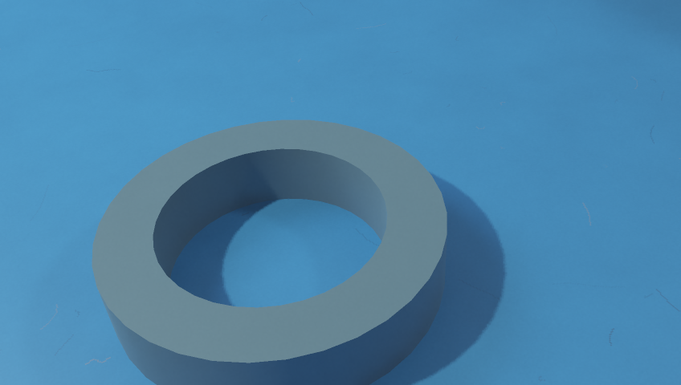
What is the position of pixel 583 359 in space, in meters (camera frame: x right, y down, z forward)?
(0.072, 0.050, 0.209)

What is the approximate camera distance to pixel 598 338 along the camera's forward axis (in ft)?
0.704

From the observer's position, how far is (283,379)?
7.55 inches

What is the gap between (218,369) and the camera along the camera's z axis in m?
0.190

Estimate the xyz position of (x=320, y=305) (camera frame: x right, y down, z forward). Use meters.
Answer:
(-0.006, 0.032, 0.200)

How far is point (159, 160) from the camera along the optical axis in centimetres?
25.8

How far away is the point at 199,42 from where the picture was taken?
37.9 centimetres

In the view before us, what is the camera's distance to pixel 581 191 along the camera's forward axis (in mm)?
267

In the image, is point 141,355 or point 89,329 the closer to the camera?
point 141,355

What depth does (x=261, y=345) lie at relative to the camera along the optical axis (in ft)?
0.625

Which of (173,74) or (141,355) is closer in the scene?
(141,355)

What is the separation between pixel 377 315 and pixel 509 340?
47 mm

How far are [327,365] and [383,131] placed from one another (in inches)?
5.37

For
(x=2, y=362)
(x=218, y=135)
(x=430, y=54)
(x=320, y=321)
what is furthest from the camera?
(x=430, y=54)

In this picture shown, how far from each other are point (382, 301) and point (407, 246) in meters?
0.023

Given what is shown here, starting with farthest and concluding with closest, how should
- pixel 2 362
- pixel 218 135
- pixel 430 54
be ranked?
pixel 430 54 → pixel 218 135 → pixel 2 362

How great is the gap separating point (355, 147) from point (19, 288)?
12.8 cm

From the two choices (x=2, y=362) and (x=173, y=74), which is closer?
(x=2, y=362)

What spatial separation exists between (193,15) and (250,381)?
10.62 inches

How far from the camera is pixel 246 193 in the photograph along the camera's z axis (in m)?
0.269

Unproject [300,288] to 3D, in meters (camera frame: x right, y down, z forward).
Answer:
(-0.013, 0.032, 0.238)

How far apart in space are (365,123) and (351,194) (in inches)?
2.36

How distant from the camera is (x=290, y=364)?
18.8cm
